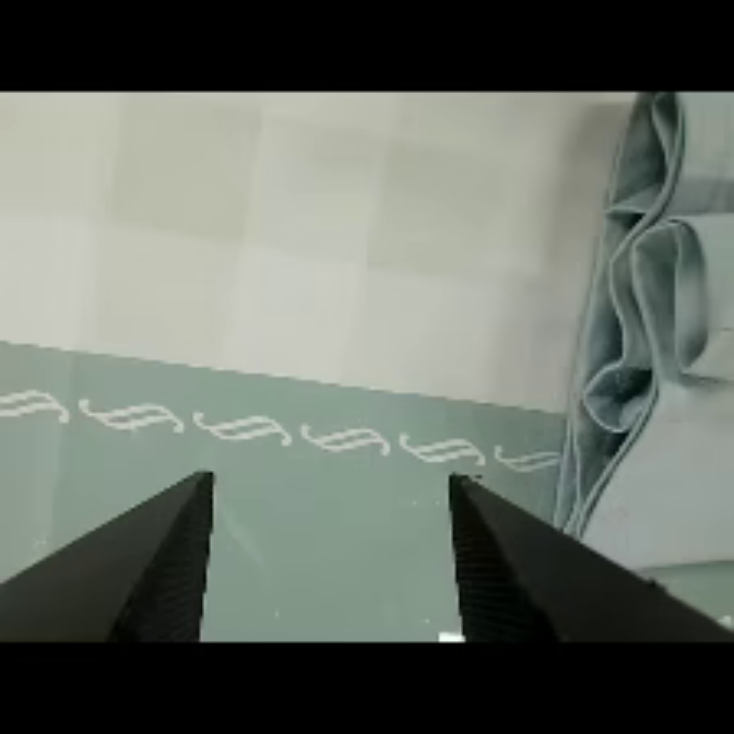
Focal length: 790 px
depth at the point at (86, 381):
24.2 centimetres
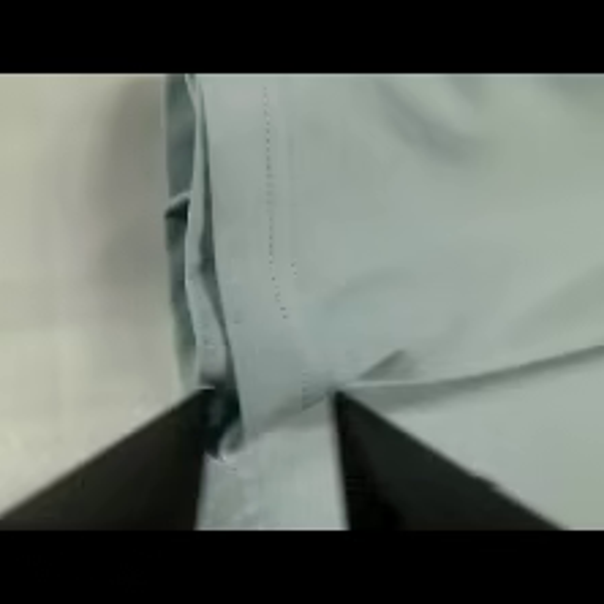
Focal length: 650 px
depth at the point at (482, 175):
21.4 centimetres
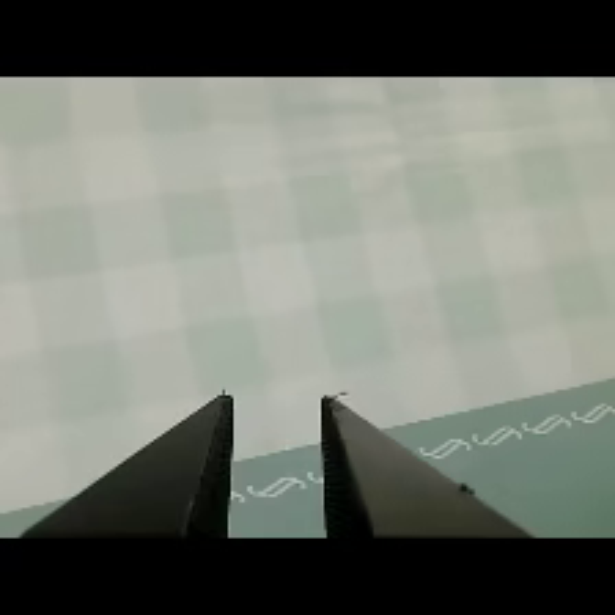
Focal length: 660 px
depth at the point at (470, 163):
42.4 centimetres
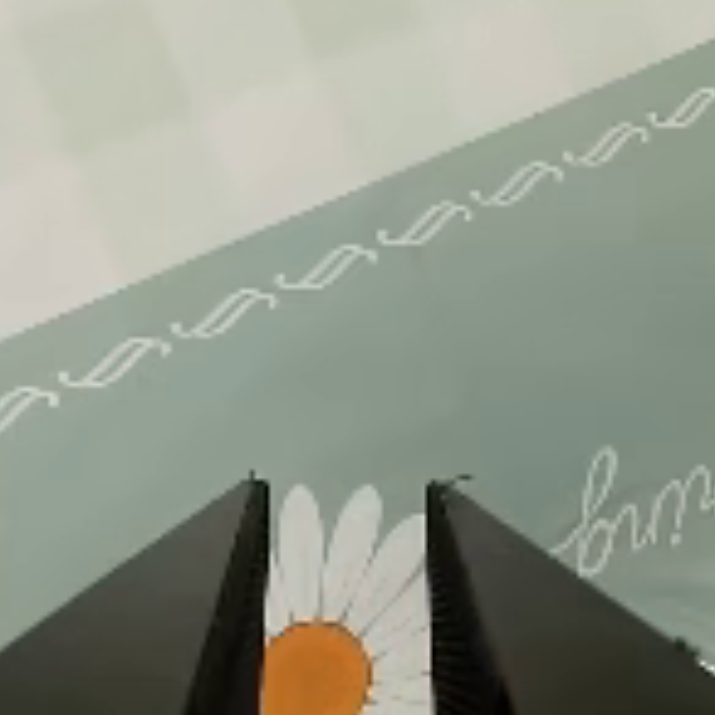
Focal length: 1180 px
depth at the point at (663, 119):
39.1 centimetres
